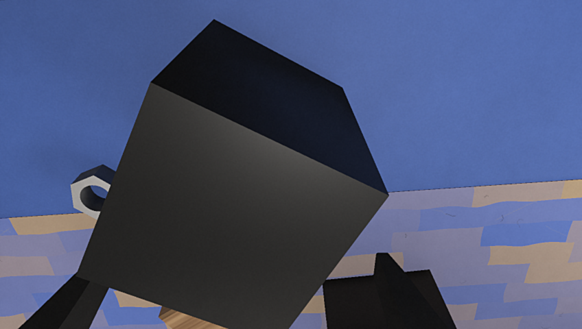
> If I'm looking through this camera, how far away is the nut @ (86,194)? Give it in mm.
Looks like 146 mm.
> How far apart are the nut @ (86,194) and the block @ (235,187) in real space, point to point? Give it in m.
Close to 0.096 m.
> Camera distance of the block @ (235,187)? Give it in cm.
The camera is 7.3 cm from the block @ (235,187).
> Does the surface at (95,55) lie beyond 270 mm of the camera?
no
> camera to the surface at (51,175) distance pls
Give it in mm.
About 147 mm.
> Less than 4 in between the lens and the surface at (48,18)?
no
